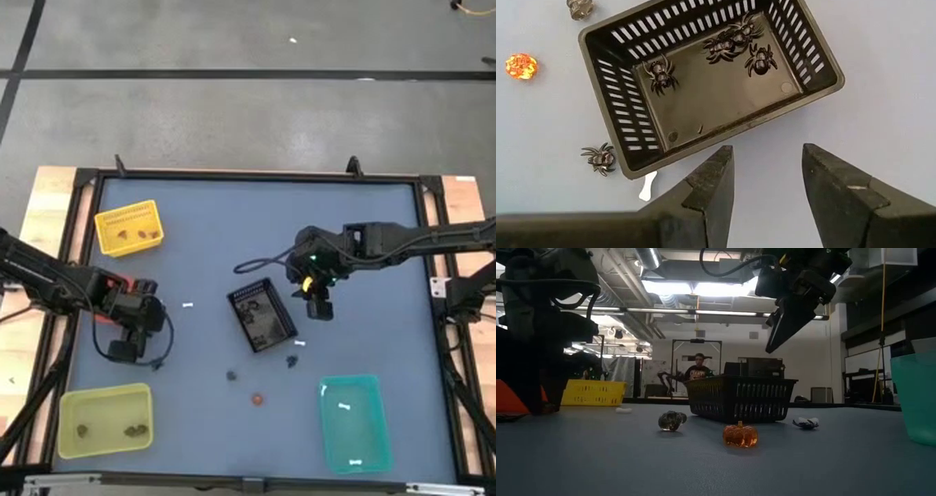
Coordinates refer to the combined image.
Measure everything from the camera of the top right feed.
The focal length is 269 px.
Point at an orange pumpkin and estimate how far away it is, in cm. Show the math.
Pixel: (520, 66)
Edges: (522, 53), (522, 79)
Span in the image = 79 − 53 = 26 px
Actual span ≈ 2.4 cm
Distance from the camera = focal length × actual span ÷ span in the image = 269 × 2.4 ÷ 26 = 24.8 cm
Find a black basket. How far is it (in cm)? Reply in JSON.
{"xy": [813, 58], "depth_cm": 19.1}
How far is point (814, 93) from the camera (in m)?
0.172
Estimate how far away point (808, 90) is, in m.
0.211
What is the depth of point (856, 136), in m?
0.219
